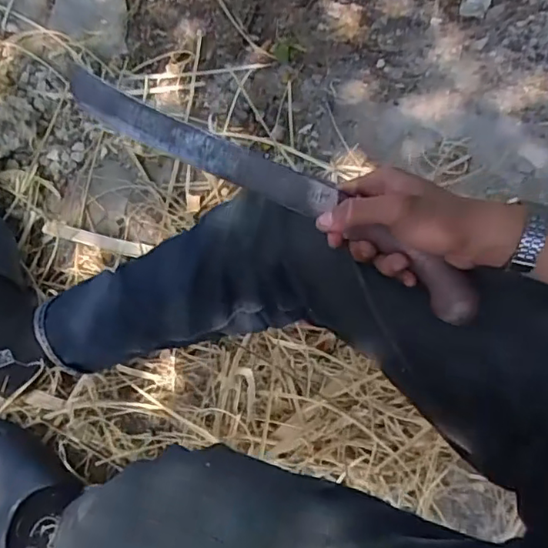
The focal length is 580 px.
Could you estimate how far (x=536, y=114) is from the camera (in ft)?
3.298

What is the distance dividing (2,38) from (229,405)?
78.6 centimetres

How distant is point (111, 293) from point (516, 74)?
81.7 centimetres

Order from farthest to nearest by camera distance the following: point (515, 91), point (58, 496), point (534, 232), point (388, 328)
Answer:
point (515, 91), point (58, 496), point (388, 328), point (534, 232)

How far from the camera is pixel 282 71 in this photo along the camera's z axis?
1042 mm

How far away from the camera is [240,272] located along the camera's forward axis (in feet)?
1.878

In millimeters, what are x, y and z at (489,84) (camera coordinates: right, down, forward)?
(387, -340, 1040)

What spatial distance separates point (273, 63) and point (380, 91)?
0.199 m

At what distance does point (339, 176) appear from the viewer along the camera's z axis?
0.934 m

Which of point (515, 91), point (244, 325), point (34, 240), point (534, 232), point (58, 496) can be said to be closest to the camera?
point (534, 232)

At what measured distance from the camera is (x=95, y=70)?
41.75 inches

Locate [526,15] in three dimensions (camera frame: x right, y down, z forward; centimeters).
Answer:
(47.9, -49.2, 110.3)

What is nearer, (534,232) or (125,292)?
(534,232)

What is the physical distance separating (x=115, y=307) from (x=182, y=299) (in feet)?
0.297

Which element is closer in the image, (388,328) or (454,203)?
(454,203)

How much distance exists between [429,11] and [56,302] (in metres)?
0.878

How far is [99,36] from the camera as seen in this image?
1.076 m

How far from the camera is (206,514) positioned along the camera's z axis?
264 millimetres

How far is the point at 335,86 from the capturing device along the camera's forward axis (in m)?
1.045

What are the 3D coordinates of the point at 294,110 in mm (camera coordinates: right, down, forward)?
(36, -286, 1017)

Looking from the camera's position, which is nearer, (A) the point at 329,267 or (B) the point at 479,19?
(A) the point at 329,267

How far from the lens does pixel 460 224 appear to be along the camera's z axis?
428mm

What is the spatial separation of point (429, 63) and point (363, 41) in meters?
0.130
